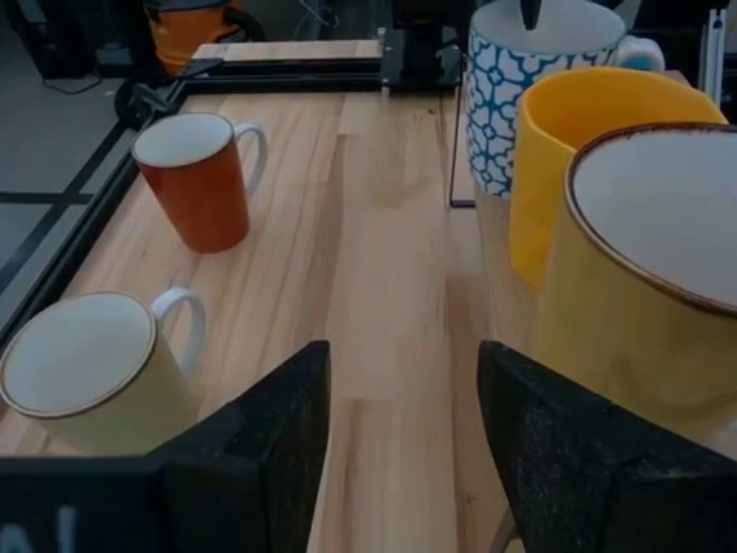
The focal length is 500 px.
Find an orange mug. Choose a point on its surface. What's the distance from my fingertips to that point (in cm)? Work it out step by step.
Where the fingertips would meet: at (413, 368), depth ≈ 11.0 cm
Orange mug: at (185, 151), depth ≈ 45.9 cm
Ahead = object depth − fingertip depth = 45.9 − 11.0 = 34.9 cm
Right of the fingertips ≈ -17.9 cm
Down from the fingertips ≈ -14.0 cm
Total distance = √(ahead² + right² + down²) = √(34.9² + (-17.9)² + (-14.0)²) = 41.6 cm
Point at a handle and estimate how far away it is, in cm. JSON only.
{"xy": [177, 294], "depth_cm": 36.3}
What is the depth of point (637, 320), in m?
0.140
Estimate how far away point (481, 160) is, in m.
0.345
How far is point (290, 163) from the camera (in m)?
0.632
